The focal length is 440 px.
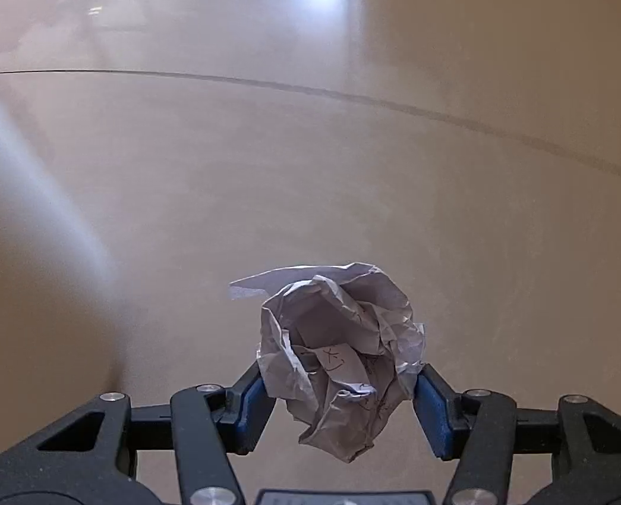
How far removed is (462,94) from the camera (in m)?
0.38

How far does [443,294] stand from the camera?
0.30 metres

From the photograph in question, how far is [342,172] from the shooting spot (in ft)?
1.15

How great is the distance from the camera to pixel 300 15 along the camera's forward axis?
44.6 cm

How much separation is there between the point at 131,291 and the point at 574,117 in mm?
433

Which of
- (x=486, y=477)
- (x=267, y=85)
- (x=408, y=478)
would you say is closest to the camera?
(x=486, y=477)

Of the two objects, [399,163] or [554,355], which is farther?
[399,163]

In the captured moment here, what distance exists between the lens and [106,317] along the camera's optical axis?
0.30m

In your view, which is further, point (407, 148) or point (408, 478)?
point (407, 148)

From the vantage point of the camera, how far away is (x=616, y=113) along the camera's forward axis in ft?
1.22

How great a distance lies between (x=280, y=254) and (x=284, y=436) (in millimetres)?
129

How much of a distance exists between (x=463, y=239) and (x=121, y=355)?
26.7 cm

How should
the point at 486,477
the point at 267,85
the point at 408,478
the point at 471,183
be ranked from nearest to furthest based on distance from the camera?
the point at 486,477 → the point at 408,478 → the point at 471,183 → the point at 267,85

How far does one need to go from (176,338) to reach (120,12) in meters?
0.45

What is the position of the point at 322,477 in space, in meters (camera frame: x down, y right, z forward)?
(0.145, 0.005, 0.259)

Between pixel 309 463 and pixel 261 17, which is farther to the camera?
pixel 261 17

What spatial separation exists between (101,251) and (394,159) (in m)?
0.25

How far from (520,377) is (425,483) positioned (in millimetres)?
100

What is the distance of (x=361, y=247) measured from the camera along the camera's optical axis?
323 mm

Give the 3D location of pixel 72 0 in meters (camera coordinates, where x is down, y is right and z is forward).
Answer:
(-0.382, -0.373, 0.523)

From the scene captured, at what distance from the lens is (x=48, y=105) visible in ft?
1.38

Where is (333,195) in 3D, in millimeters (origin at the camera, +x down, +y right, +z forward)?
(-44, 17, 343)

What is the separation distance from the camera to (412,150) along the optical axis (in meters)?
0.36
